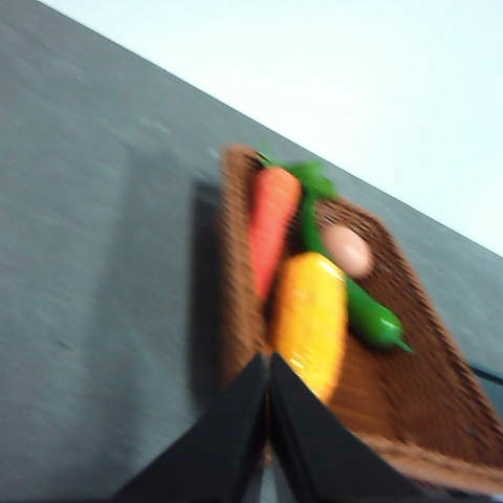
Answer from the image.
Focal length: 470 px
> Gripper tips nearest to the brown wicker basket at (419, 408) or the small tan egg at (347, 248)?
That's the brown wicker basket.
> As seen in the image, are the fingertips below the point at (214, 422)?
No.
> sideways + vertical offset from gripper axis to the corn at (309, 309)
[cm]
To center the corn at (309, 309) on the tool axis, the gripper moves 2.5 centimeters right and 6.9 centimeters down.
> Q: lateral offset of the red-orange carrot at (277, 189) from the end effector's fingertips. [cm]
Roughly 0.7 centimeters right for the red-orange carrot at (277, 189).
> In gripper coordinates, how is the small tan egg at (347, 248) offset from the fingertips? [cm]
The fingertips will meet the small tan egg at (347, 248) after a gripper-frame move of 7.2 centimeters right, 8.0 centimeters down and 30.8 centimeters forward.
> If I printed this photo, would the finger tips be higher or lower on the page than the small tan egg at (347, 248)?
The finger tips are lower in the photo.
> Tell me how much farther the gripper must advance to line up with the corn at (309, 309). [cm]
Still 16.5 centimeters.
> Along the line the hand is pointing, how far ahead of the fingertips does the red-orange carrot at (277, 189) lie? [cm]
That'd be 28.0 centimeters.
